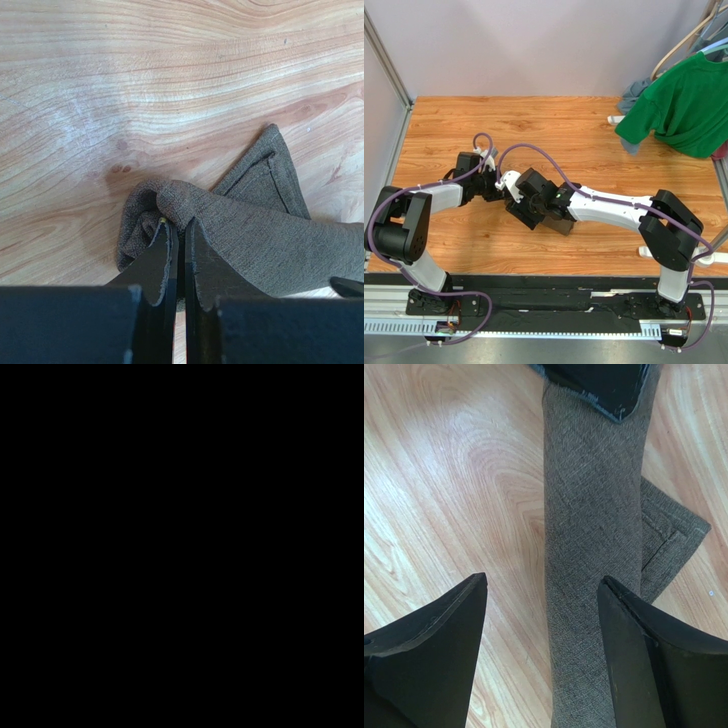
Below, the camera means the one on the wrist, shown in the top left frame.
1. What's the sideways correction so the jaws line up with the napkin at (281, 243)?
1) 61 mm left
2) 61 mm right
2)
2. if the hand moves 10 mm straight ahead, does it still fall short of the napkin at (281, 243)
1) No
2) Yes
2)
